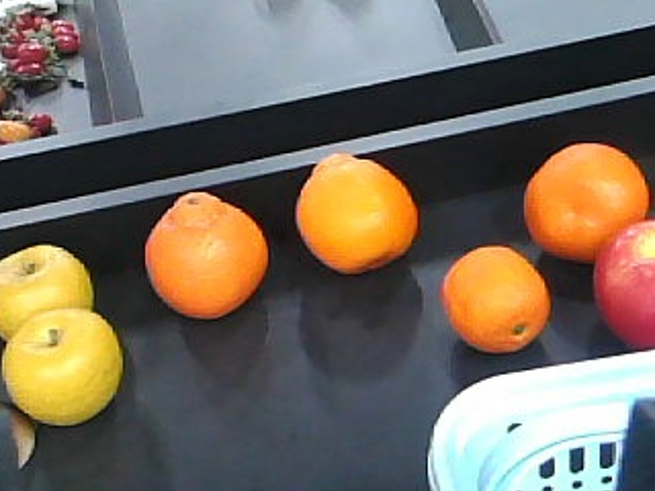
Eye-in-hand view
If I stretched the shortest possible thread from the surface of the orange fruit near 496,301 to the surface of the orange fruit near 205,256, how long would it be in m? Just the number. 0.14
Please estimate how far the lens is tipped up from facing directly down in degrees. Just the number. 50
